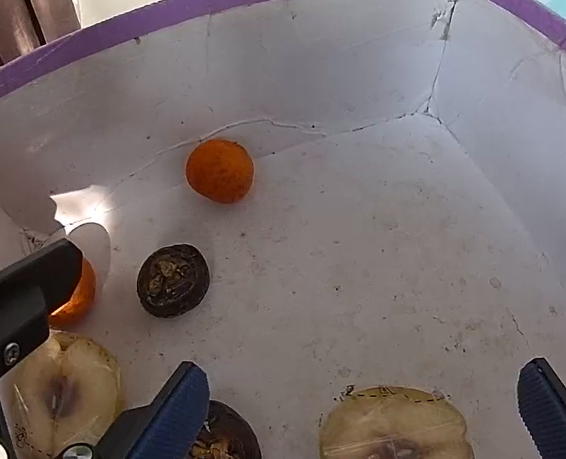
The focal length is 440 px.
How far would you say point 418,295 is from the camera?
0.704ft

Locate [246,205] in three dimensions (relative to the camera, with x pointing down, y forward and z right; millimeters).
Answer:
(-14, 257, -22)

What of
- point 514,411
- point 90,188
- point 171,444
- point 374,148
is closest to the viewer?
point 171,444

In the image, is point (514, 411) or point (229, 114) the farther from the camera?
point (229, 114)

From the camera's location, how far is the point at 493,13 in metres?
0.200

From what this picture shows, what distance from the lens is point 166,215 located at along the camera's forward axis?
257 mm

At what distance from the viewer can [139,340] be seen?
0.213 metres

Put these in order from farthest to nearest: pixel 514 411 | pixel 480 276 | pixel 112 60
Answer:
pixel 480 276 → pixel 112 60 → pixel 514 411

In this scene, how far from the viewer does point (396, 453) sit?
0.471 feet

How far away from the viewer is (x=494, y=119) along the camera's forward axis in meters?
0.234

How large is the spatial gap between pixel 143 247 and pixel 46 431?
0.119m

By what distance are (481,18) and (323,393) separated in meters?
0.219

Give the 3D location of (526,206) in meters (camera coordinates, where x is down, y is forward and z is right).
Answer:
(-0.015, 0.228, 0.142)

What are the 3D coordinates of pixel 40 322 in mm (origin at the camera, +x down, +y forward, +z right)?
(20, 89, -58)

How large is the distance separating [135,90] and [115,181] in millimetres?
62

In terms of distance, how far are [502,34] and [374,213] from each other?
129mm

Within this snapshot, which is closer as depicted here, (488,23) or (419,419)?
(419,419)

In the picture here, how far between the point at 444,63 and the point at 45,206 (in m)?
0.265

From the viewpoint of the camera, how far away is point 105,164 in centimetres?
23.9

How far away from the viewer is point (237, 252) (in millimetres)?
238

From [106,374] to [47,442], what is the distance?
0.045 m

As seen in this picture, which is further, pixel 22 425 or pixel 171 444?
pixel 22 425

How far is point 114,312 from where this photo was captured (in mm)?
223
